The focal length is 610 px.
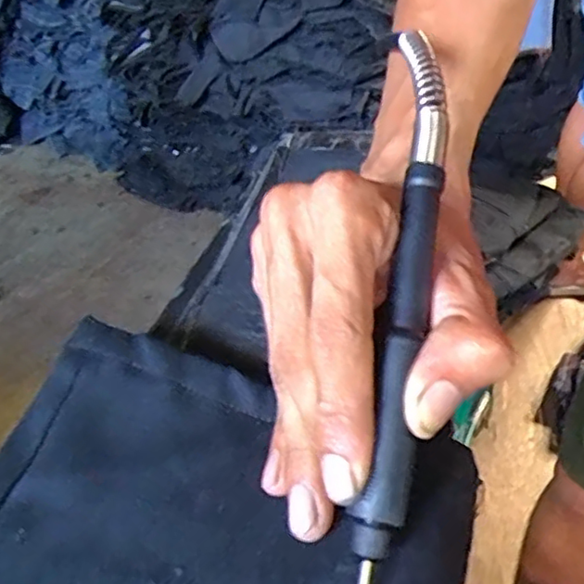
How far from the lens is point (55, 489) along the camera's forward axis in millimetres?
234

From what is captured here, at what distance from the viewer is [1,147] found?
2146mm

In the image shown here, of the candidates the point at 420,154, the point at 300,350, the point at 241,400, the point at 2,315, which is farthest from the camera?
the point at 2,315

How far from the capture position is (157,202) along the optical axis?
1850 millimetres

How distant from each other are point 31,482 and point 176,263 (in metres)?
1.491

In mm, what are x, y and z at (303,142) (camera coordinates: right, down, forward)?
(8, -103, 415)

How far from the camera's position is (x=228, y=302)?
30.0 cm

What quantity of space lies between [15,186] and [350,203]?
2.057 meters

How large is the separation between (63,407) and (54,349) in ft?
4.371

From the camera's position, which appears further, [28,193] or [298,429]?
[28,193]

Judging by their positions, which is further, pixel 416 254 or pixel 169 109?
pixel 169 109

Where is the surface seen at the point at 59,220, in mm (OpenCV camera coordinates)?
(-710, -220, 1836)

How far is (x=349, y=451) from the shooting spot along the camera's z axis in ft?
0.594

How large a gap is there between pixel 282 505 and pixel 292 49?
1280 millimetres

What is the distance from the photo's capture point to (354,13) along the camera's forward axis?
1288mm

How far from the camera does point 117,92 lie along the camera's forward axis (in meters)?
1.815

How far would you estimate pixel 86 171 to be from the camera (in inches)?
80.99

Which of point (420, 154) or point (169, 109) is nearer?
point (420, 154)

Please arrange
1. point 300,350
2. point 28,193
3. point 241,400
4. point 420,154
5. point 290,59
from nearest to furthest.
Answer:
point 300,350
point 420,154
point 241,400
point 290,59
point 28,193

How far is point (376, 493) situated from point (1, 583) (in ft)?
0.435

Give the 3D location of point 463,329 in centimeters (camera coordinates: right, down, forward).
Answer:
(5.2, 1.1, 18.8)

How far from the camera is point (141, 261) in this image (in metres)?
1.696

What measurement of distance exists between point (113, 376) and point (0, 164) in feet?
6.978
